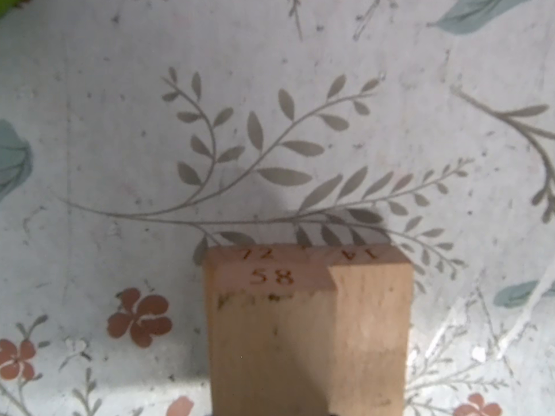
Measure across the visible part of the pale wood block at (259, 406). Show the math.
True span ≈ 2.4 cm
Endpoints: (213, 406), (327, 406)
Span in the image = 327 − 213 = 114 px
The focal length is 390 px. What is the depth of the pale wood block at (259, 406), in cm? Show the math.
Depth = focal length × true span / span in the image = 390 × 2.4 / 114 = 8.2 cm
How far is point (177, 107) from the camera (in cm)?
9.4
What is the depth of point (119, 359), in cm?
10.8
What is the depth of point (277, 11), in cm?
9.0
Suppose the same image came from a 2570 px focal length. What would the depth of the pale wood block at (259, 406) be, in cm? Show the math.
Depth = focal length × true span / span in the image = 2570 × 2.4 / 114 = 54.1 cm
